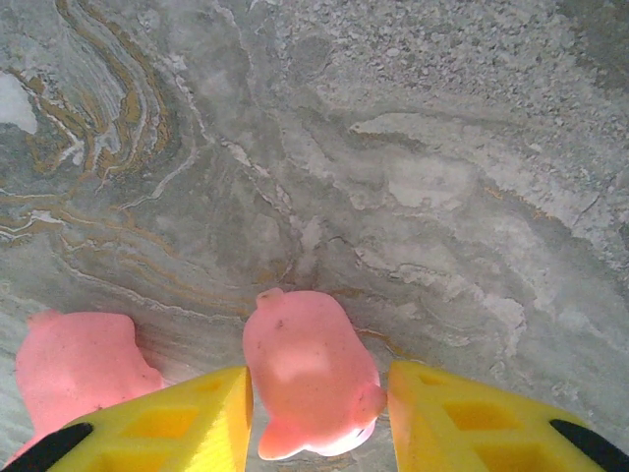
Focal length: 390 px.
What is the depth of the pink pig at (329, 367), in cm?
9.3
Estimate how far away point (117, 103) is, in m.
0.12
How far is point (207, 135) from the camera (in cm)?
11.5
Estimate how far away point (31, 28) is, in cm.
11.8
